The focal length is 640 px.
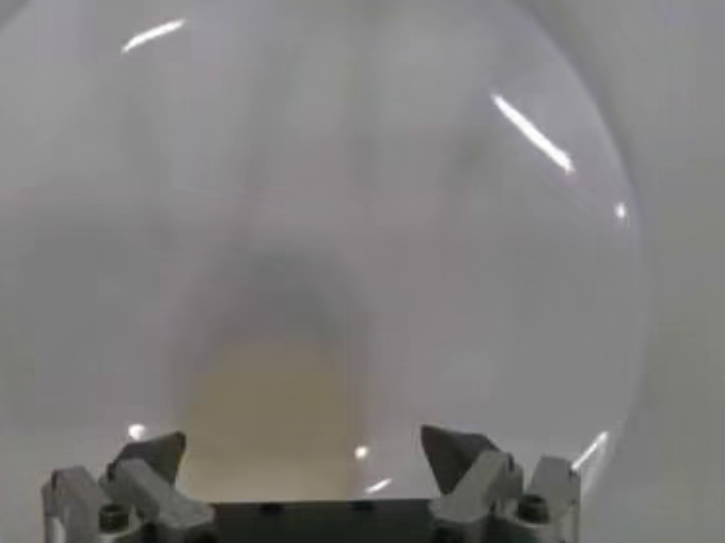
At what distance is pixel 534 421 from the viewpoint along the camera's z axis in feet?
1.021

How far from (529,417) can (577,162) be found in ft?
0.402

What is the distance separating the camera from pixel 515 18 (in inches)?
12.19

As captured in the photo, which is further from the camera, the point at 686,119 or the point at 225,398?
the point at 686,119

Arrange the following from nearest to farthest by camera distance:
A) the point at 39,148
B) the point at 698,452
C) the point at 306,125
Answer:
the point at 39,148
the point at 306,125
the point at 698,452

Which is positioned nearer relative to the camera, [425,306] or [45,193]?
[45,193]

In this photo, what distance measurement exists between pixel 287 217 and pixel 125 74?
0.309ft

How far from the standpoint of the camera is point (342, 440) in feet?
0.964

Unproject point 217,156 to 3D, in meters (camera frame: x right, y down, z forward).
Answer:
(-0.066, -0.052, 0.288)

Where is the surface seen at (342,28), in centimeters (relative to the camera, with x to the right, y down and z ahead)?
(-1.0, -11.0, 29.8)

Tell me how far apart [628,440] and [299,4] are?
0.849ft

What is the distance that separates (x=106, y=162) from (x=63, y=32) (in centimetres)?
5.6

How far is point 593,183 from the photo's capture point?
0.320 m

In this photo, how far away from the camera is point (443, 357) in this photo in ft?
1.004

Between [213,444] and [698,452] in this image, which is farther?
[698,452]

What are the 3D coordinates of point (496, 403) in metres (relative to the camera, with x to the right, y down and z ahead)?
(0.062, 0.063, 0.309)

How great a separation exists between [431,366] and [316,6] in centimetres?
17.2

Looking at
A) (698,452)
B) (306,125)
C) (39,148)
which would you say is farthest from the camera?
(698,452)

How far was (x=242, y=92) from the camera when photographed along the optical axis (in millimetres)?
290

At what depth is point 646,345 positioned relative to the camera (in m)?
0.325

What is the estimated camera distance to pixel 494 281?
31.3 centimetres

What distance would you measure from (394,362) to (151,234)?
12.6 centimetres

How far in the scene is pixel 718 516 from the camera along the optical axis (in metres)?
0.331
